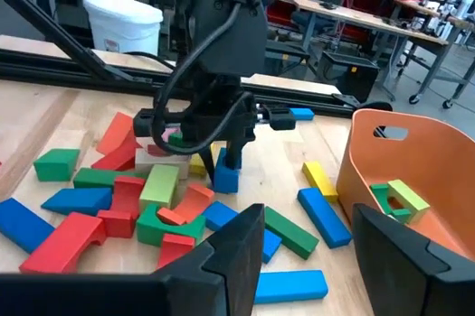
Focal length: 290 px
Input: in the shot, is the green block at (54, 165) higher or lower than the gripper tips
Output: higher
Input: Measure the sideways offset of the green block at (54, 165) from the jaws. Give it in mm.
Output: 253mm to the left
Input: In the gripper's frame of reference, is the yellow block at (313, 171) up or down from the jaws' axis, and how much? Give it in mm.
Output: 107mm down
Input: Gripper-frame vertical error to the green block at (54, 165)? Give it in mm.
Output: 55mm down
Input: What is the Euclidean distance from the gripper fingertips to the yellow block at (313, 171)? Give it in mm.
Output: 324mm
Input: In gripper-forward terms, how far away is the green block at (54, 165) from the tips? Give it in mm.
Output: 195mm
